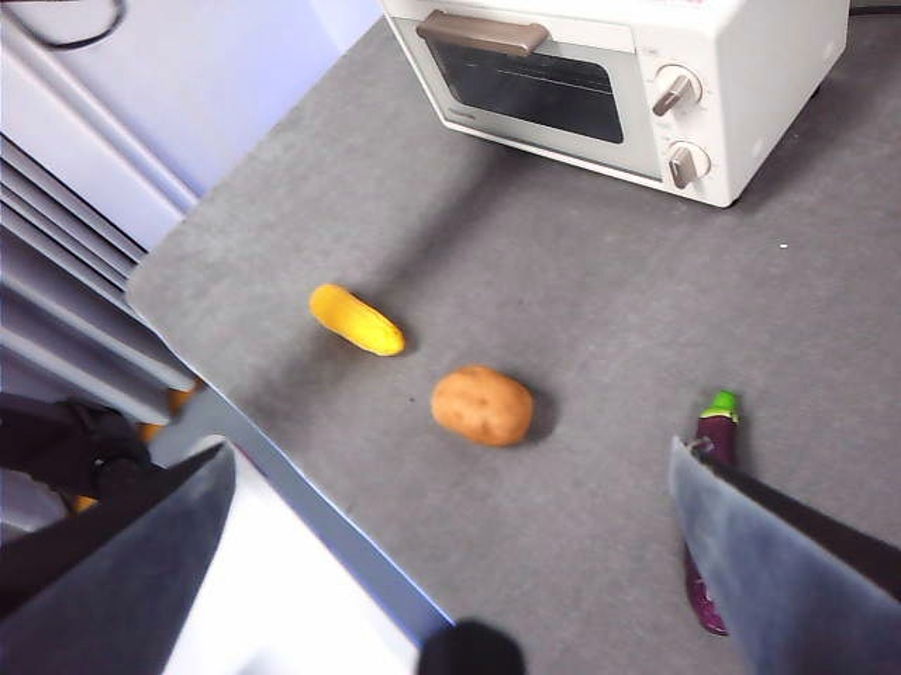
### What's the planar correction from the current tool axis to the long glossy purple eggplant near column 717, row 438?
right 18.1cm, down 15.8cm

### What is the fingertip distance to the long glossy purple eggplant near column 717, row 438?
36.7cm

